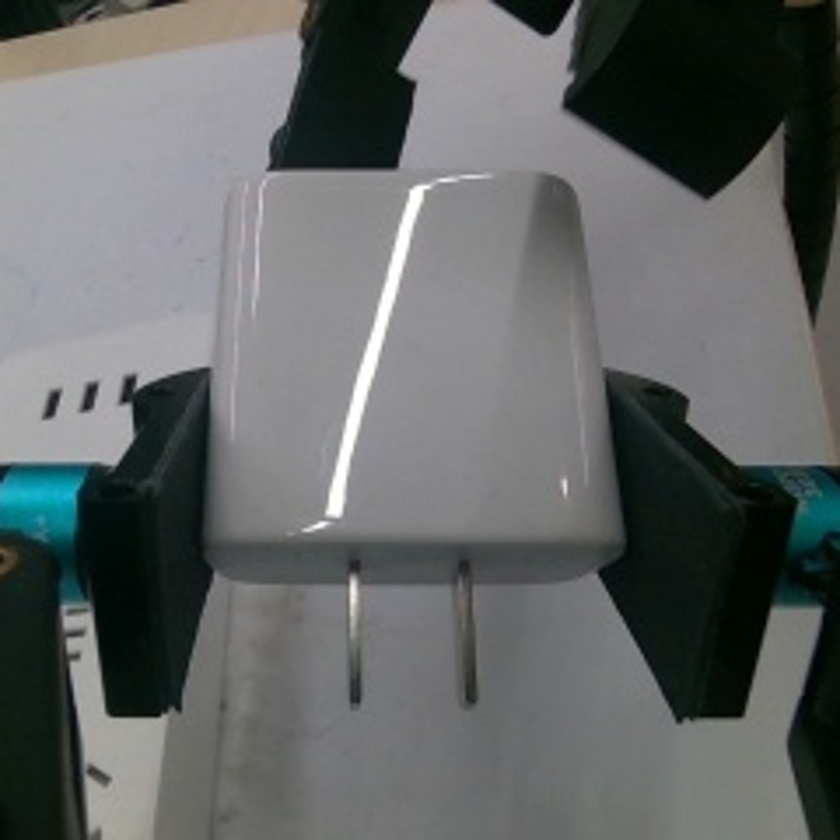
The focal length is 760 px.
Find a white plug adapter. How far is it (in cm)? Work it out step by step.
Pixel: (411, 428)
Opposite edges: (215, 378), (600, 378)
Apparent size = 600 - 215 = 385 px
True size ≈ 4.7 cm
Depth = focal length * true size / apparent size = 760 * 4.7 / 385 = 9.3 cm
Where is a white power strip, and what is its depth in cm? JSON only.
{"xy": [57, 404], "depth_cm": 25.4}
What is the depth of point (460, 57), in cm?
37.6
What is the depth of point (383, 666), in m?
0.201
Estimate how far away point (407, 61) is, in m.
0.388
